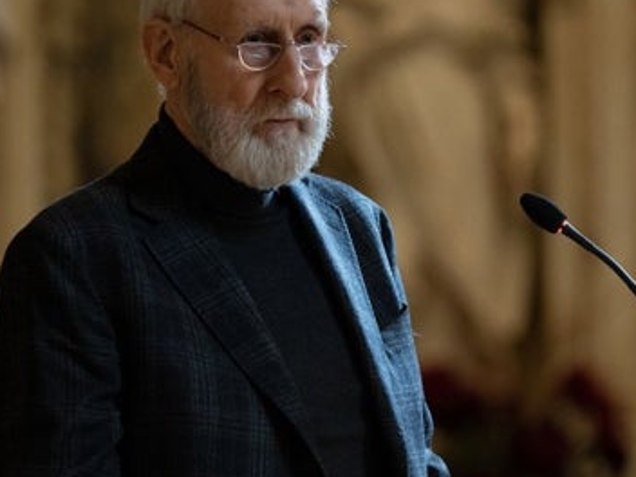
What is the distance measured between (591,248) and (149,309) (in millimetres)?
546

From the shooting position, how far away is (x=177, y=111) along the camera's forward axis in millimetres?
6897

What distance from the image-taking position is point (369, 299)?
6898 millimetres

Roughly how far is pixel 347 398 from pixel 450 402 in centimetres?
1102

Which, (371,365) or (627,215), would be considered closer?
(371,365)

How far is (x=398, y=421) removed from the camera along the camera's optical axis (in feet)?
21.4

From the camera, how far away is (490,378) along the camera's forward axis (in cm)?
1908

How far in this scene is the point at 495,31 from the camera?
19.4 m

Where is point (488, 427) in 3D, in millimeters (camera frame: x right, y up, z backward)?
(555, -614, -17753)

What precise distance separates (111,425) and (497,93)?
13.2 metres

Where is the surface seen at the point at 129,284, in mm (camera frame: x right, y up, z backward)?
(-223, -54, -6457)

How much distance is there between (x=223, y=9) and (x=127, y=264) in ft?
1.33

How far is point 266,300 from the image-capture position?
665 centimetres

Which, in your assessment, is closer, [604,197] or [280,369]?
[280,369]

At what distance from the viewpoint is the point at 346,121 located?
61.8ft

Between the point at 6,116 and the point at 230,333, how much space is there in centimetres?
1077

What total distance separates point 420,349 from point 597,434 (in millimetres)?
684

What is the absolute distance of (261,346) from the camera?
648 cm

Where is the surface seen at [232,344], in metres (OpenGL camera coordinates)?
(-0.10, -0.12, -6.46)

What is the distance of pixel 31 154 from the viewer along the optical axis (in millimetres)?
17178

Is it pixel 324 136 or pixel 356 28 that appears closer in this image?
pixel 324 136
